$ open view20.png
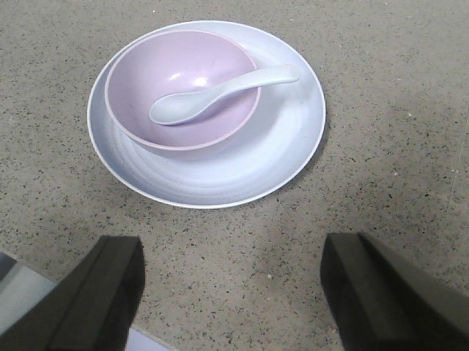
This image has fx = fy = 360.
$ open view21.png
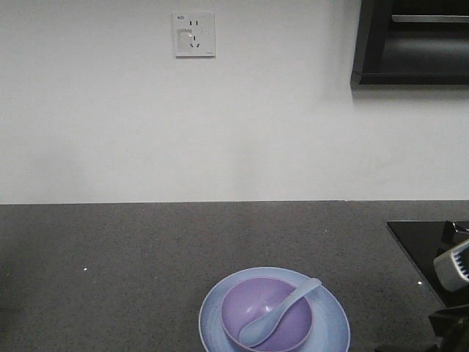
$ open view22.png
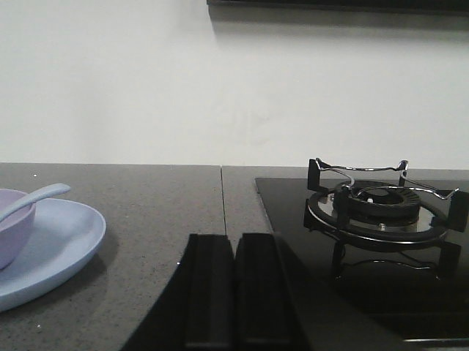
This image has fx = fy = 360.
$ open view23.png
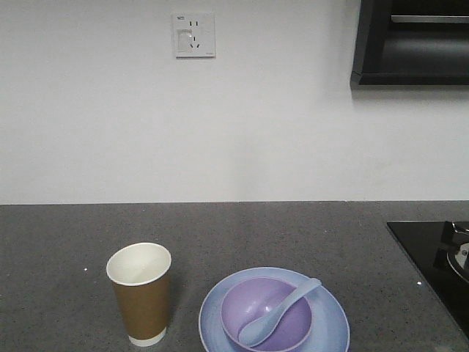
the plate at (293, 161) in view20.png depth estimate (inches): 12.9
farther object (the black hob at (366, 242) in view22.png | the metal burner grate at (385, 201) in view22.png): metal burner grate
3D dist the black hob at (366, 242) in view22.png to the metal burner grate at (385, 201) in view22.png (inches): 3.7
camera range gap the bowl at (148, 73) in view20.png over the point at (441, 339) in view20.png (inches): 11.3
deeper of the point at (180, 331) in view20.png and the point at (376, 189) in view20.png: point at (376, 189) in view20.png
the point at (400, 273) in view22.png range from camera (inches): 13.6
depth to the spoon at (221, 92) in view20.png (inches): 12.8
